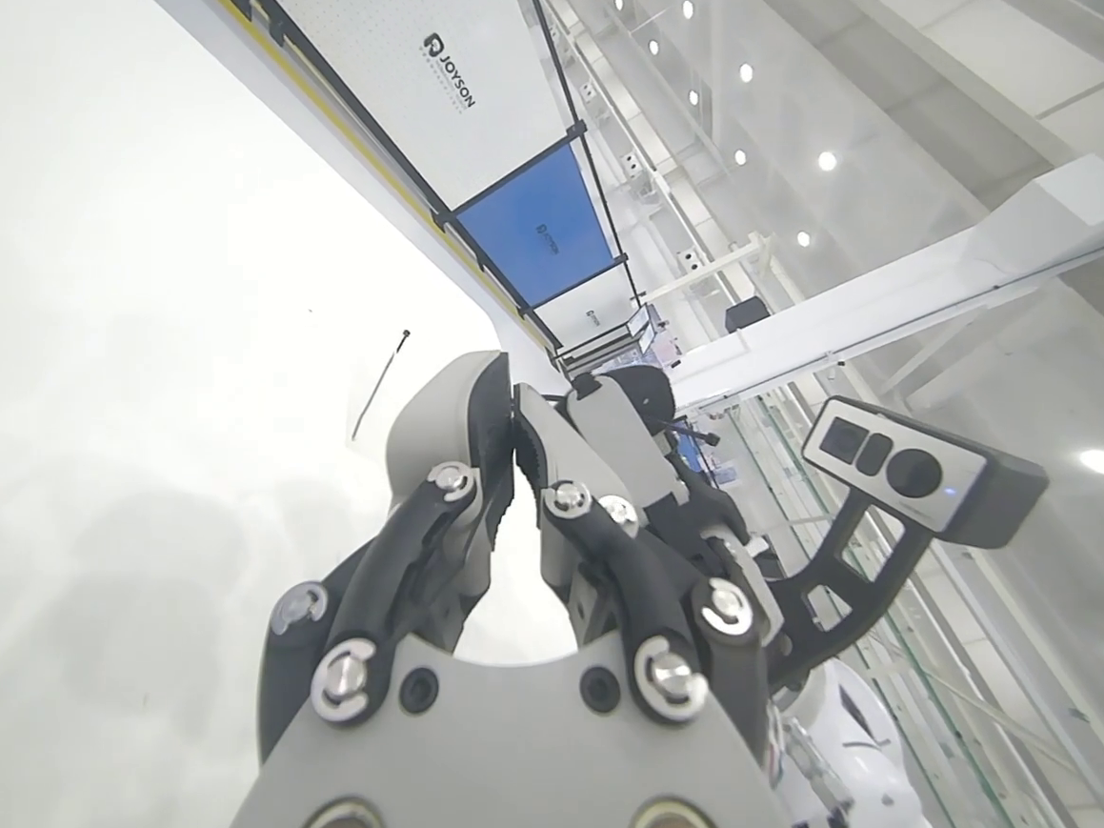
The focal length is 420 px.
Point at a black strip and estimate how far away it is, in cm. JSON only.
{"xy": [578, 131], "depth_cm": 192.9}
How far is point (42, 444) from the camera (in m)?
0.150
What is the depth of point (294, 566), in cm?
21.1
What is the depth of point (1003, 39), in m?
2.683
